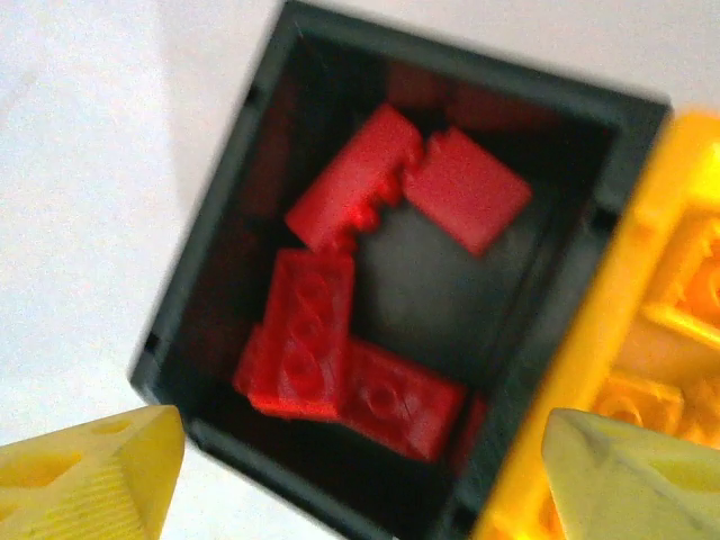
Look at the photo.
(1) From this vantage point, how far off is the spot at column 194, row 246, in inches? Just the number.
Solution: 5.8
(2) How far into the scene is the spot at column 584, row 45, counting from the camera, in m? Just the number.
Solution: 0.192
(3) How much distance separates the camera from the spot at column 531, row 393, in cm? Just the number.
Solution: 11.8
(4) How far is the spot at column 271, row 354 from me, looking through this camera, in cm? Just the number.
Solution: 17.0
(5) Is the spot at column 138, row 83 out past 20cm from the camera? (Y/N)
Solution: Y
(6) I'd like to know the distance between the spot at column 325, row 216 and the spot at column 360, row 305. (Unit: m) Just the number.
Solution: 0.049
